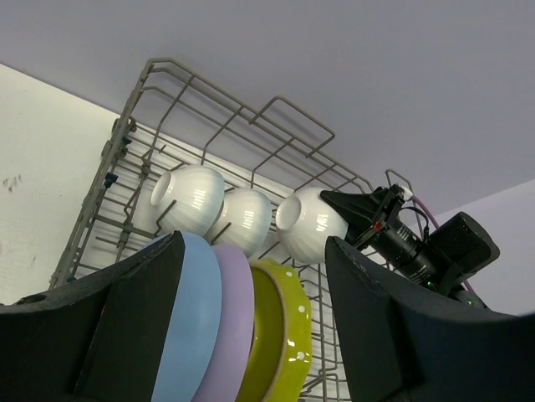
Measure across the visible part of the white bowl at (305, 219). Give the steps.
Actual span ≈ 8.9 cm
Opposite edges: (282, 245), (333, 209)
Span in the image = √((333 - 282)² + (245 - 209)²) = 62 px
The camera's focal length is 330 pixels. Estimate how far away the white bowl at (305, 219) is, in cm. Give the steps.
Depth = focal length × actual span / span in the image = 330 × 8.9 / 62 = 47.4 cm
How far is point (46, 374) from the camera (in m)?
0.06
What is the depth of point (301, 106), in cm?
52.8
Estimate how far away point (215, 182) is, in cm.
44.4
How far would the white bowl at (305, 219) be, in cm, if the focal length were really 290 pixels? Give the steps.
Depth = focal length × actual span / span in the image = 290 × 8.9 / 62 = 41.6 cm
